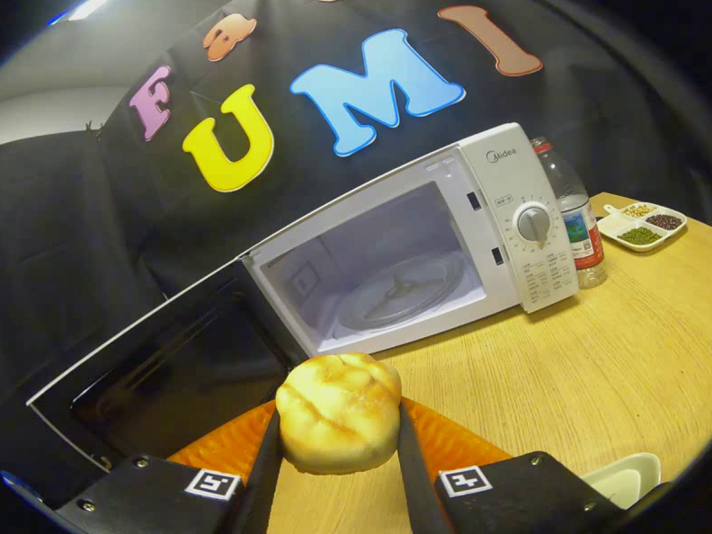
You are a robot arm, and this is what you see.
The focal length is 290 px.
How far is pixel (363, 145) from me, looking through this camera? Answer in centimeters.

62 centimeters.

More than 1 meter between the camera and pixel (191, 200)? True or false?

false

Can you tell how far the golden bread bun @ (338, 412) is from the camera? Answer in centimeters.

It's roughly 11 centimeters from the lens.

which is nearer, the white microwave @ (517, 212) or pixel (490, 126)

The white microwave @ (517, 212) sits closer.

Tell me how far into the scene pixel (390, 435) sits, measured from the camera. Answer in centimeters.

The depth is 10 centimeters.

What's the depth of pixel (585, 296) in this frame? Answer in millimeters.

It's 291 millimeters away.

